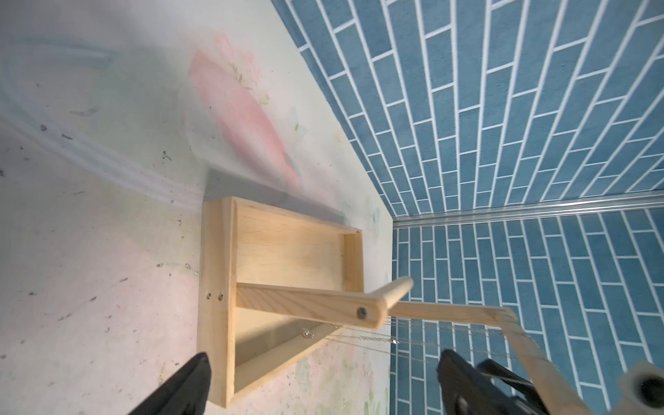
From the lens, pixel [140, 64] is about 170mm away.
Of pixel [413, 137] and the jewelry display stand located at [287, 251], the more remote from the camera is pixel [413, 137].
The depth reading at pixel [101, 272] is 145mm.
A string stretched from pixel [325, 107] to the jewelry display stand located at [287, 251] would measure 267mm.
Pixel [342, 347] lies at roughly 421mm from the camera.
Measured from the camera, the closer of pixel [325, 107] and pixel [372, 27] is pixel [372, 27].
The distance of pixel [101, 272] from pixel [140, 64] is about 140mm.
